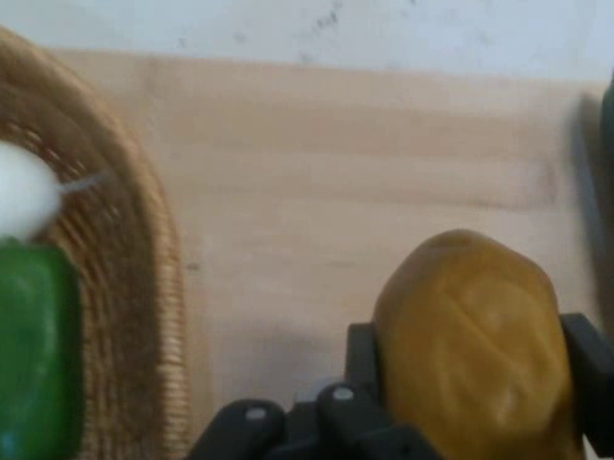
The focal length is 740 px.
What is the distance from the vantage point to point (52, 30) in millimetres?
362

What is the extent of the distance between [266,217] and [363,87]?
0.269ft

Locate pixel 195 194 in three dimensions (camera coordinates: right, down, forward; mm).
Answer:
(-51, -16, 340)

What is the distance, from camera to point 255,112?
1.165ft

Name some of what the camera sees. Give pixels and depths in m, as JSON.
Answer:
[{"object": "potato-shaped vegetable", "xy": [476, 353], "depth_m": 0.154}, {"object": "green pepper", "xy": [0, 370], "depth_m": 0.247}]

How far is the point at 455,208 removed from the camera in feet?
1.129

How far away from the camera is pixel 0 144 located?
293mm

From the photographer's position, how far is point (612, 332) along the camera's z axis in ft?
1.076

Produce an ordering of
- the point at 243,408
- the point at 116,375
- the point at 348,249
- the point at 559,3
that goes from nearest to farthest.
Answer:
the point at 243,408
the point at 116,375
the point at 348,249
the point at 559,3

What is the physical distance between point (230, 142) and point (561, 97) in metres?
0.164

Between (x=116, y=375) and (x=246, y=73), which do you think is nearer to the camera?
(x=116, y=375)

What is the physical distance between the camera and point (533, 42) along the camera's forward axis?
373mm

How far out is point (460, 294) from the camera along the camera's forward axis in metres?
0.163

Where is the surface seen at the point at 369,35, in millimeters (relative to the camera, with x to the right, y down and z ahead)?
(31, -97, 371)

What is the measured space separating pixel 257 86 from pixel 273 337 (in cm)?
12.2

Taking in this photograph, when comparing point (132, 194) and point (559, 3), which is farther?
point (559, 3)

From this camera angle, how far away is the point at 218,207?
0.338 meters
